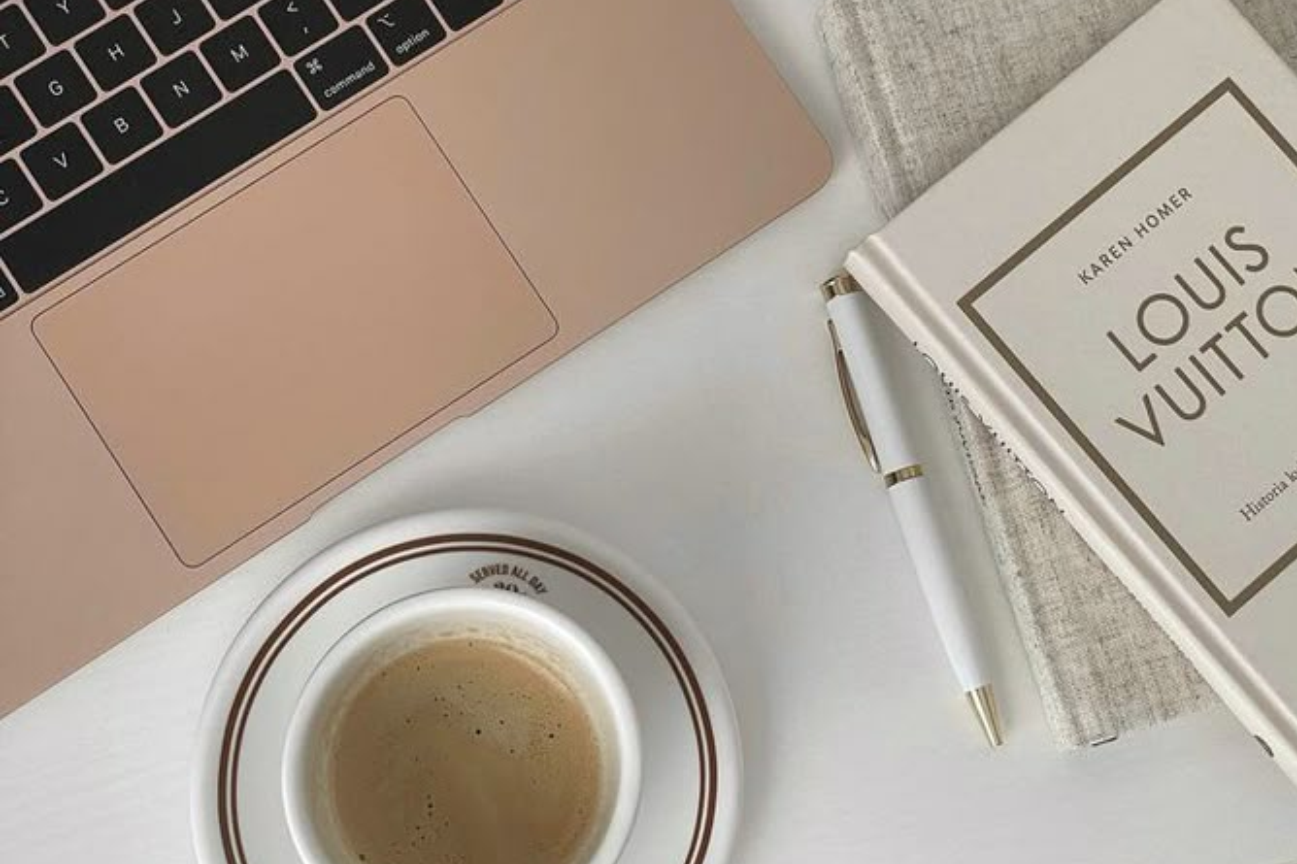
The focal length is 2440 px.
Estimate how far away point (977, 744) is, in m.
0.671
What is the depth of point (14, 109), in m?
0.671
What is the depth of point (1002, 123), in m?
0.676
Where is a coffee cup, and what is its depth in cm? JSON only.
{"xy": [461, 785], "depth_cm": 64.7}
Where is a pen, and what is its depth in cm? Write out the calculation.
Location: (907, 490)
Opposite edges: (830, 280), (997, 742)
Span in pixels = sqrt((997 - 830)^2 + (742 - 280)^2) = 491 px
Physical span: about 13.5 cm
Distance = focal length * physical span / span in pixels = 2440 * 13.5 / 491 = 67.1 cm
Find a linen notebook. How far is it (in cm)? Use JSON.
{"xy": [973, 90], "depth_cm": 67.6}
